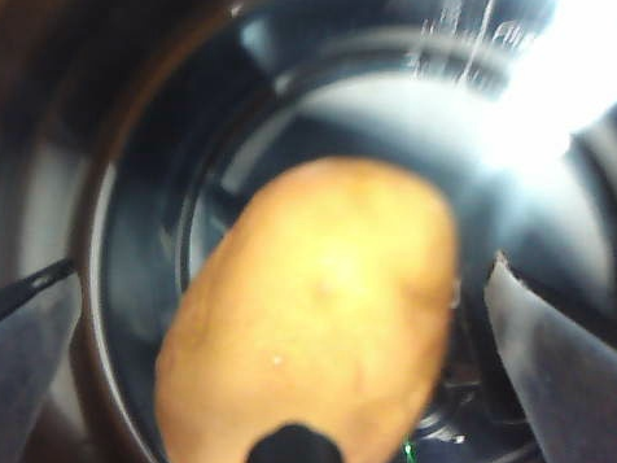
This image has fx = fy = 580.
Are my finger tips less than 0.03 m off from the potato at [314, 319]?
Yes

